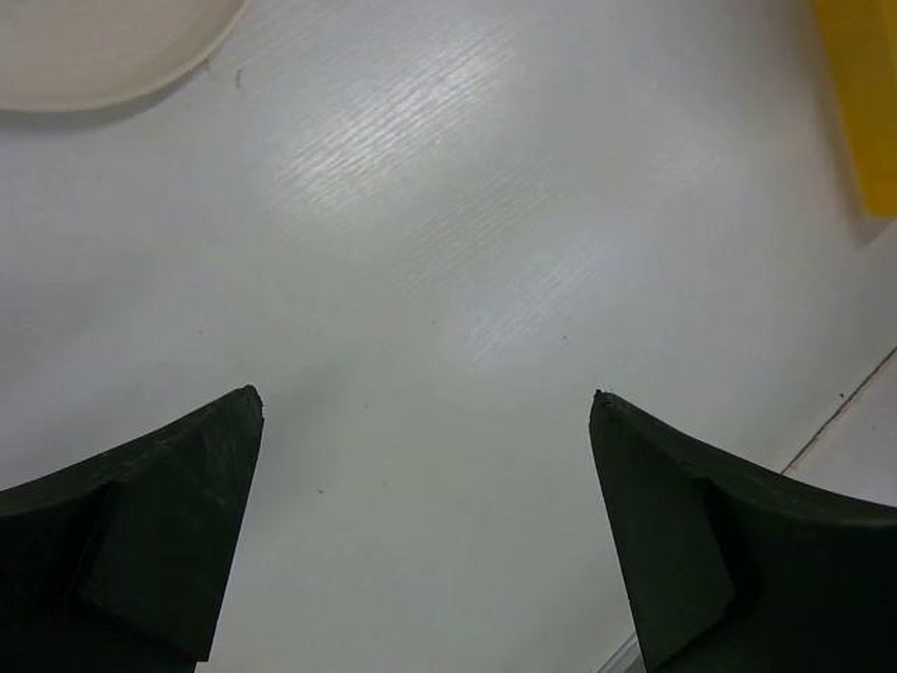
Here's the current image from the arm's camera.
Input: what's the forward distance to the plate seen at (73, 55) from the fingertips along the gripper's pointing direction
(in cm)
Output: 15.2 cm
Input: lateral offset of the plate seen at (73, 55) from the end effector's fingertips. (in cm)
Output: 14.9 cm to the left
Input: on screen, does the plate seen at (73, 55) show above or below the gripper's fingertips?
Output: above
